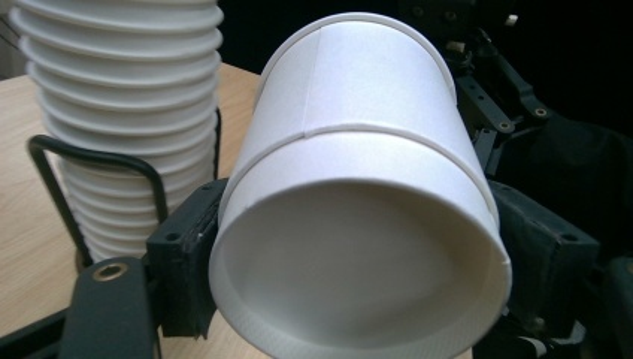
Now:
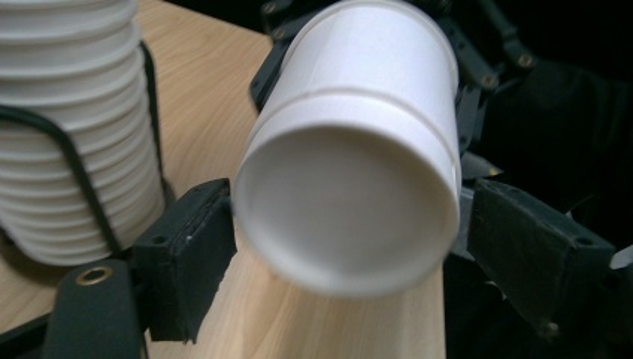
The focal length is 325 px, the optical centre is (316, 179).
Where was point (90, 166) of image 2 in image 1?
[169, 202]
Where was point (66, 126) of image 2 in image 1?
[158, 170]
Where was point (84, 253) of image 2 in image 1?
hidden
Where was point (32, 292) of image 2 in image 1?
hidden
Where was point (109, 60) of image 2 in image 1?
[196, 120]
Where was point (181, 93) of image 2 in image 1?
[229, 140]
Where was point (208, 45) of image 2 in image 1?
[253, 99]
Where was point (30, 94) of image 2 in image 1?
[139, 146]
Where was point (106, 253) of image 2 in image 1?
hidden
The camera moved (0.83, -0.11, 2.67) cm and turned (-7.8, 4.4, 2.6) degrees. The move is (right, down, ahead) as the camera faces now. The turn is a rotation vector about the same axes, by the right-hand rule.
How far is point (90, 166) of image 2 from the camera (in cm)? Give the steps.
Same point in image 1: (169, 202)
Lens distortion: small
Corrected for the turn = (169, 202) rotated by (7.8, -4.4, -2.6) degrees = (138, 165)
Shift in x = 138 - 90 = 48 px
Pixels from centre = 138 - 316 = -178 px
Depth = (focal length * move right - pixels from centre * move ahead) / shift = (325 * 0.83 - (-178) * 2.67) / 48 = (269.75 - (-475.26)) / 48 = 745.01 / 48 = 15.5 cm
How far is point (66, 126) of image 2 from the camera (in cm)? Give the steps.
Same point in image 1: (158, 170)
Lens distortion: small
Corrected for the turn = (158, 170) rotated by (7.8, -4.4, -2.6) degrees = (122, 132)
Shift in x = 122 - 66 = 56 px
Pixels from centre = 122 - 316 = -194 px
Depth = (focal length * move right - pixels from centre * move ahead) / shift = (325 * 0.83 - (-194) * 2.67) / 56 = (269.75 - (-517.98)) / 56 = 787.73 / 56 = 14.1 cm
